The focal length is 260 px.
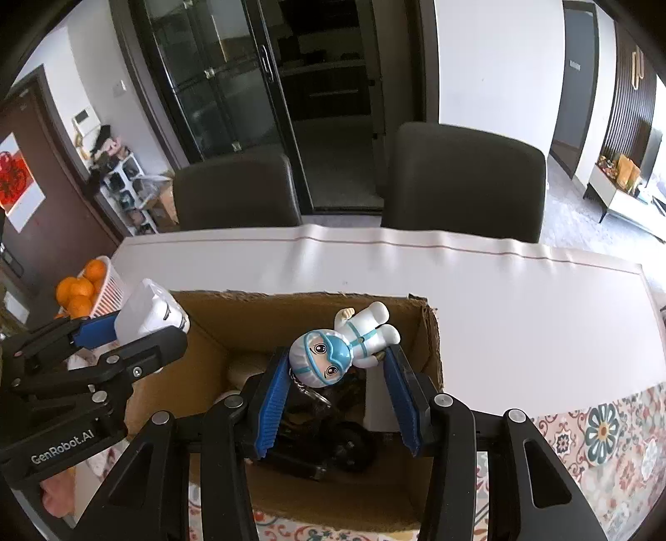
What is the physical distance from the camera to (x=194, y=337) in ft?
0.795

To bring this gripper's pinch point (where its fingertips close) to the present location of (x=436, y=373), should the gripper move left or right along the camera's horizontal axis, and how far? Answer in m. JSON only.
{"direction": "right", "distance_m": 0.058}

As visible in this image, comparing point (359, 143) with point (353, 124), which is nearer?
point (359, 143)

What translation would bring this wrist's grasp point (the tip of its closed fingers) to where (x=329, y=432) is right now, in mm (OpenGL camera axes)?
(-8, -101, -86)

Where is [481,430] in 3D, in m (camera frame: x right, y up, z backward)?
(0.047, -0.047, -0.064)

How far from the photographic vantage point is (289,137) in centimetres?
119.2

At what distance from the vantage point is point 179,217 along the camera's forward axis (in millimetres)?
569

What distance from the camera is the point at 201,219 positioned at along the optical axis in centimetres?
55.1

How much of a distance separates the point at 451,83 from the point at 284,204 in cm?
91.7

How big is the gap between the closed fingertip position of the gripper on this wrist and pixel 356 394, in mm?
143

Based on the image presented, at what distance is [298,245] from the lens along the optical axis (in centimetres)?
43.0

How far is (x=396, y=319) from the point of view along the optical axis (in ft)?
0.609

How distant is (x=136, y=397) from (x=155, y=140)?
1.710 metres

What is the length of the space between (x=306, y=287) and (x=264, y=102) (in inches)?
47.38

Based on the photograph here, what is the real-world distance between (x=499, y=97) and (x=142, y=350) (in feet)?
4.262

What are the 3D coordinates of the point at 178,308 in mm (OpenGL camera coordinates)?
(-90, -13, -126)

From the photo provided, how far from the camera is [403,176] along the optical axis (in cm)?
51.7

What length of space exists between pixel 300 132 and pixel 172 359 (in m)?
3.007

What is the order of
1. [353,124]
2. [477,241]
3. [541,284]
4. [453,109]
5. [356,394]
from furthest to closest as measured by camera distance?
1. [353,124]
2. [453,109]
3. [477,241]
4. [541,284]
5. [356,394]

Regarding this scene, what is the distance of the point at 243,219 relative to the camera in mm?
521

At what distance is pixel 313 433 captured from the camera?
0.773 ft

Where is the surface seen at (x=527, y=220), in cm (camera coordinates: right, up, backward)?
(43.7, 15.2, -45.8)

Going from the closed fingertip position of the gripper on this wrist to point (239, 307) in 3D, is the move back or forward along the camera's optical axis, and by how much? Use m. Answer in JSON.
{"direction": "forward", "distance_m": 0.074}

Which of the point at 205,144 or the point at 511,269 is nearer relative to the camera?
the point at 511,269

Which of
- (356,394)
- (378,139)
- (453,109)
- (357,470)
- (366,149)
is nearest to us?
(357,470)

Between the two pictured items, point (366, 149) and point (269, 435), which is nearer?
point (269, 435)

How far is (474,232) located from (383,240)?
271mm
